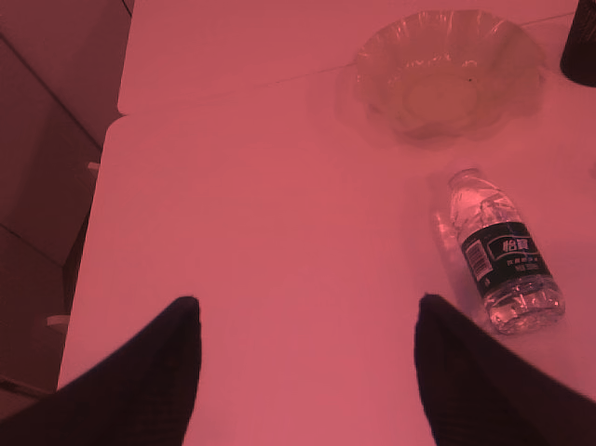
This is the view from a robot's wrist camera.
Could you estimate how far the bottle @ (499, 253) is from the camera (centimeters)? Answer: 39.4
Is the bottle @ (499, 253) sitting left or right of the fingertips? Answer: right
